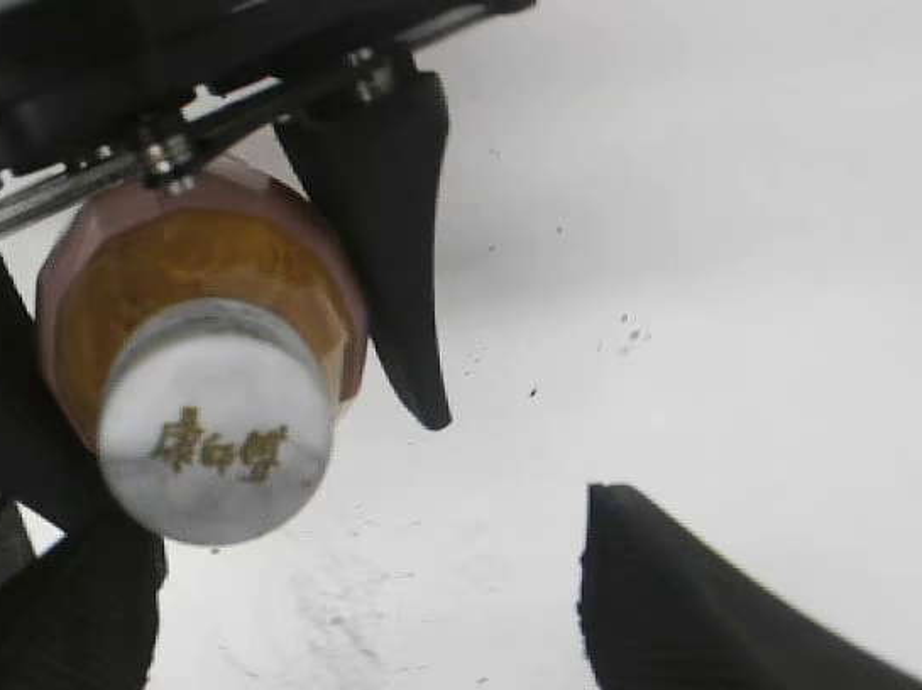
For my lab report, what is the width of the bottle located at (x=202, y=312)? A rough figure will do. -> I'd put it at 6 cm.
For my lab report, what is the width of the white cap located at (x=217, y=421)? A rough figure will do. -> I'd put it at 3 cm.
